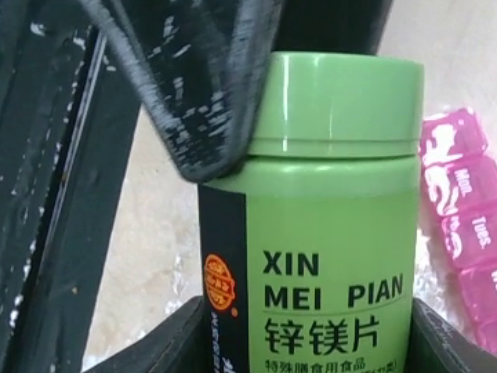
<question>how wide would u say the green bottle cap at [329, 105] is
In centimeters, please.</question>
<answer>1.8 centimeters</answer>
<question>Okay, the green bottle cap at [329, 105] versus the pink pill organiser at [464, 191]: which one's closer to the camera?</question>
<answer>The green bottle cap sits closer.</answer>
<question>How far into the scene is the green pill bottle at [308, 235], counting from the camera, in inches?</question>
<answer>4.0 inches.</answer>
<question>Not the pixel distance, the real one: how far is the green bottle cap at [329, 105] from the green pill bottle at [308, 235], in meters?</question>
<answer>They're about 0.024 meters apart.</answer>
